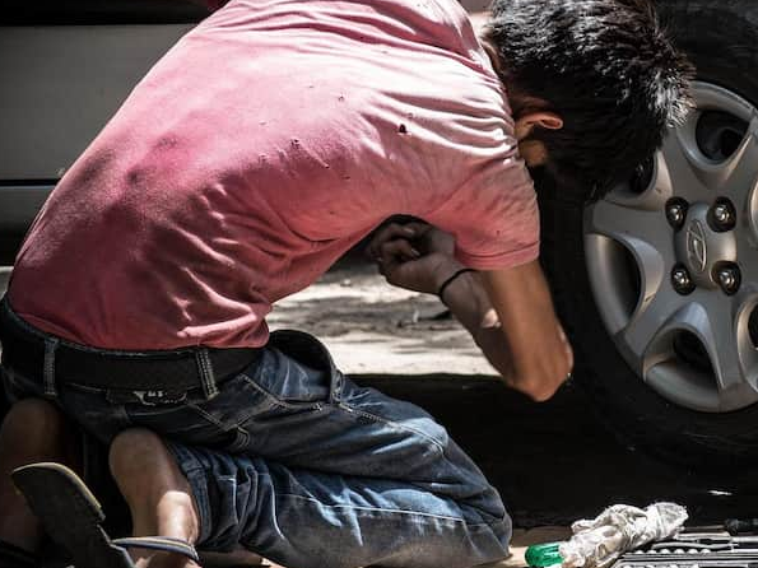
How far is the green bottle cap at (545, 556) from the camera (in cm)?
501.2
